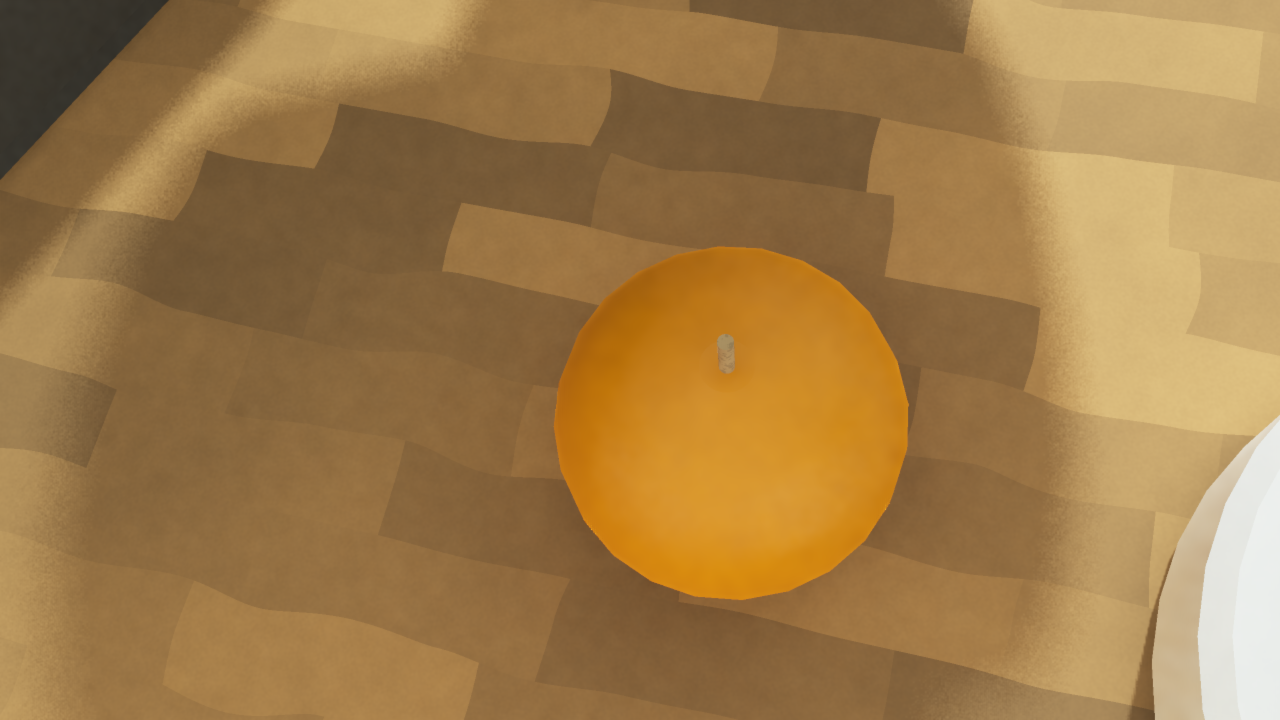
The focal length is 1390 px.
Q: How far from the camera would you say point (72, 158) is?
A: 30.1 centimetres
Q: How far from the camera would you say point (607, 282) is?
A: 28.0 centimetres
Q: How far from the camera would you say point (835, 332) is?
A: 21.9 centimetres
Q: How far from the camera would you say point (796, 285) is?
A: 22.3 centimetres
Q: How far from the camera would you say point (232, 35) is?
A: 30.9 centimetres
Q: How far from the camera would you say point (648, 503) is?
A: 21.6 centimetres
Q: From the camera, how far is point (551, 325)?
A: 27.8 centimetres
